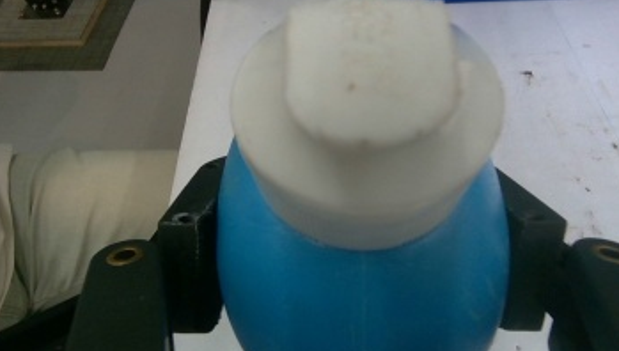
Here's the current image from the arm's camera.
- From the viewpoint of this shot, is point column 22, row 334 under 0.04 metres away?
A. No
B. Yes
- A
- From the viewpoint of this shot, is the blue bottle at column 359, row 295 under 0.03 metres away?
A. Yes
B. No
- B
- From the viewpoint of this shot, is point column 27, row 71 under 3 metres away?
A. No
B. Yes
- B
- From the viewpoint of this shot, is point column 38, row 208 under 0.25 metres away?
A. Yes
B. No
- B
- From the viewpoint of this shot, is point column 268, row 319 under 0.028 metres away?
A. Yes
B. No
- B
